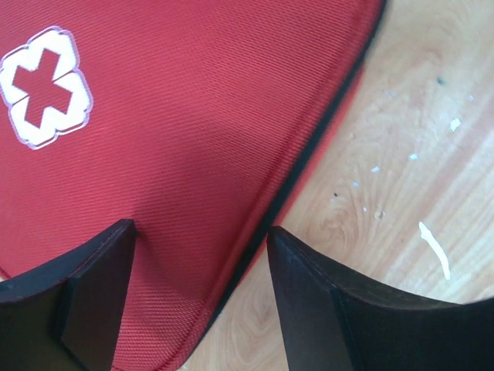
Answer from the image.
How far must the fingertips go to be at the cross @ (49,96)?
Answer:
About 0.104 m.
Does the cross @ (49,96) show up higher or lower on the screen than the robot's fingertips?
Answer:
Higher.
